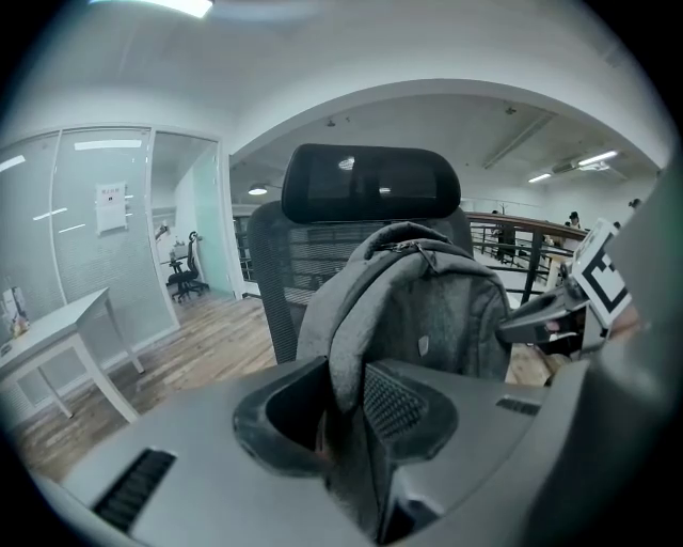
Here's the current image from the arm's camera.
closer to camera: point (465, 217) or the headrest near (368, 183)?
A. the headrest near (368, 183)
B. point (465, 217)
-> A
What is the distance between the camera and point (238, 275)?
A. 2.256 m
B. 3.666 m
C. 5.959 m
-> A
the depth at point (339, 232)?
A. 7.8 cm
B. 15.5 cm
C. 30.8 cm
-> C
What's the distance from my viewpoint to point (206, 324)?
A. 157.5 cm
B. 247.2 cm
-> A
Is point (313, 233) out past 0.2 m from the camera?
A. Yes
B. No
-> A
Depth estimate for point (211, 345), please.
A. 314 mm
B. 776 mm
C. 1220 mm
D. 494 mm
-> C
